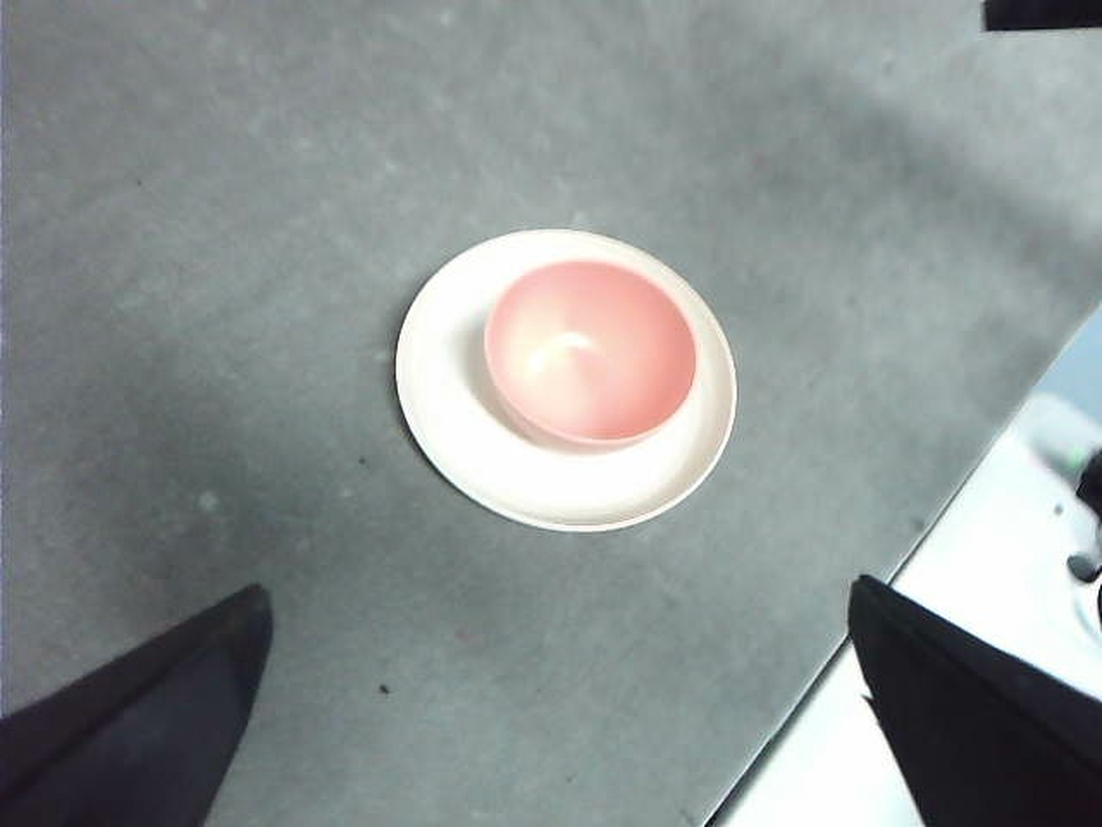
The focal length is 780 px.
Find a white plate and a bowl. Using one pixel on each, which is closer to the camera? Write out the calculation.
White plate: pixel (544, 486), depth ≈ 43.9 cm
Bowl: pixel (591, 348), depth ≈ 49.4 cm
Compare the depths: 43.9 < 49.4
Closer to the camera: white plate
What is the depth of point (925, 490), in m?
0.486
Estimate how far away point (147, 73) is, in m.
0.548
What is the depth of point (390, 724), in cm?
37.7
